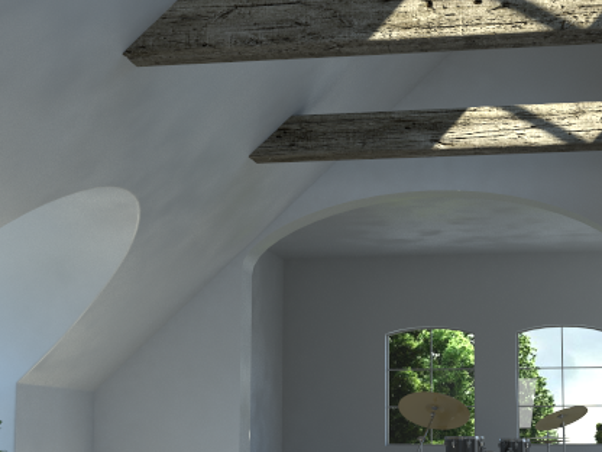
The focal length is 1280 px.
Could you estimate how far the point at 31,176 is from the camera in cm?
584

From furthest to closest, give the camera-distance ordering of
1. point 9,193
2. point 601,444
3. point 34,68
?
1. point 601,444
2. point 9,193
3. point 34,68

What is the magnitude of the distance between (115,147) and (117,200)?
0.71m

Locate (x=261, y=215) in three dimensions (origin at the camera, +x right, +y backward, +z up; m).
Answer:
(-0.25, -8.41, 0.07)

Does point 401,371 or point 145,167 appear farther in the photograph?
point 401,371

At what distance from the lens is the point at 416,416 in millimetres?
11051

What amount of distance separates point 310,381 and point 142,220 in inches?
271

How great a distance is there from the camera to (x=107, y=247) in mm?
7299

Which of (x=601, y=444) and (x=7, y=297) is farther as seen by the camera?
(x=601, y=444)

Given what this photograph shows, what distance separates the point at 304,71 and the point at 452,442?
4.88 metres

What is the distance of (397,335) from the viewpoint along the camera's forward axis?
539 inches

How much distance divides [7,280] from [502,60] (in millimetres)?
3472

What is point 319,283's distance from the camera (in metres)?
13.9

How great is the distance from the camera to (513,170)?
330 inches

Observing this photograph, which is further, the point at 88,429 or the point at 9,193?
the point at 88,429

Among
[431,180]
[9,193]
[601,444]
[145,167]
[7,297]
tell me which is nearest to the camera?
[9,193]

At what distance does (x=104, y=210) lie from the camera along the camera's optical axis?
7.01 metres

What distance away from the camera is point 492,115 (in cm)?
718

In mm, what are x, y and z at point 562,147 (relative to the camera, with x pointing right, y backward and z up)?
(1459, -7116, 441)

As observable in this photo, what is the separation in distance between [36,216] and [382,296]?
22.9 feet

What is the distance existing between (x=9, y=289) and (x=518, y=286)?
7007 mm

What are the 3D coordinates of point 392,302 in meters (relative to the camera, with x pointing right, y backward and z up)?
(0.98, -13.64, -0.81)

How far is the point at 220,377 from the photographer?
338 inches
